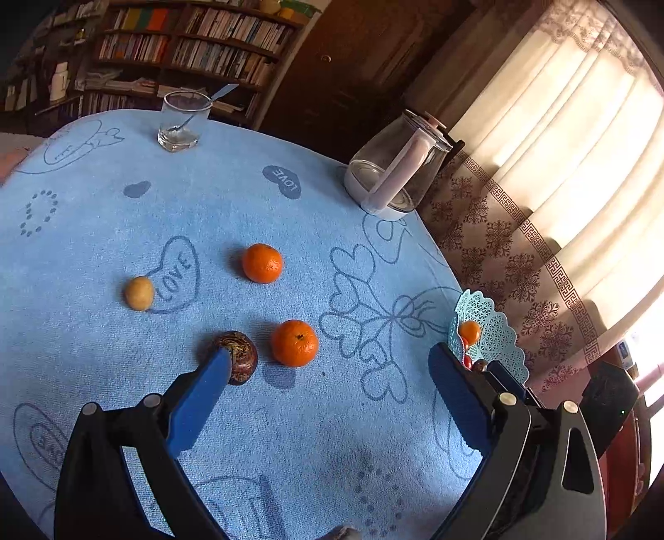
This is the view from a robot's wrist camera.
Which is the more distant of the point at (225,276) and the point at (383,136)?
The point at (383,136) is more distant.
Give me the range from the camera to the point at (421,465).
Approximately 7.8 inches.
Say which is nearer to the lens: the point at (208,258) or the point at (480,438).
the point at (480,438)
What's the camera's distance to the point at (225,150)?
Around 13.4 inches.
depth of the point at (303,89)
Roughly 59.5 inches.
